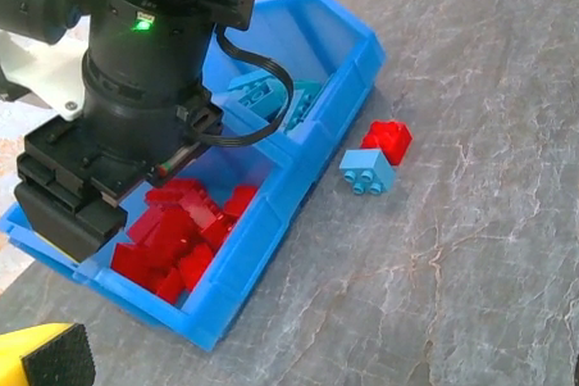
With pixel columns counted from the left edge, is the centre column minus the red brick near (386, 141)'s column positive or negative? negative
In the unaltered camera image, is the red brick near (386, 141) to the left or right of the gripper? right
